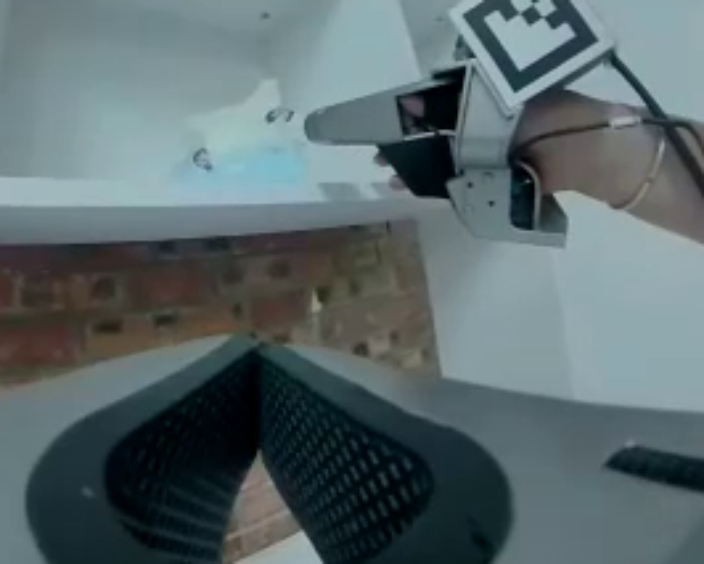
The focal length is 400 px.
From this vantage point, how far off is the pack @ (252, 154)? In mm, please. Just the number.
300
For the log: distance between the point at (83, 136) and the pack @ (252, 154)? In mm, please. Just the number.
231
Give me the depth of the point at (83, 136). In mm, please. Just the number.
358
Find the distance between the point at (533, 30) and the camera. In mm, please. Just the number.
168
How much distance separates the camera from the point at (93, 244)? In mm, please. Just the number.
428
